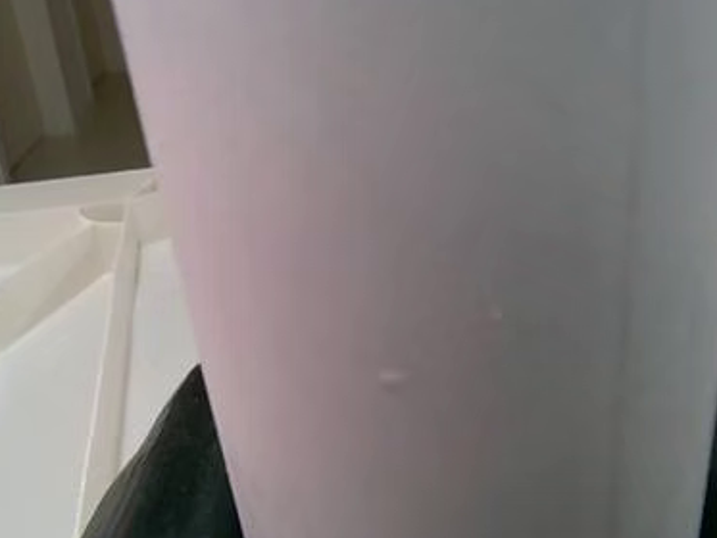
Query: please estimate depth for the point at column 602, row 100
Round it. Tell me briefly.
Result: From the viewpoint of this photo, the point at column 602, row 100 is 5 cm away.
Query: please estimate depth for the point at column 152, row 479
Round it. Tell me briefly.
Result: From the viewpoint of this photo, the point at column 152, row 479 is 6 cm away.
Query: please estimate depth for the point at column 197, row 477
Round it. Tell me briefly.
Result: From the viewpoint of this photo, the point at column 197, row 477 is 6 cm away.
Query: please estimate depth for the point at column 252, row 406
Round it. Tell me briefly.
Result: From the viewpoint of this photo, the point at column 252, row 406 is 5 cm away.
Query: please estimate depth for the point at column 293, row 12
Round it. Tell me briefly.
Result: From the viewpoint of this photo, the point at column 293, row 12 is 5 cm away.
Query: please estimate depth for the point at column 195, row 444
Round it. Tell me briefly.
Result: From the viewpoint of this photo, the point at column 195, row 444 is 6 cm away.
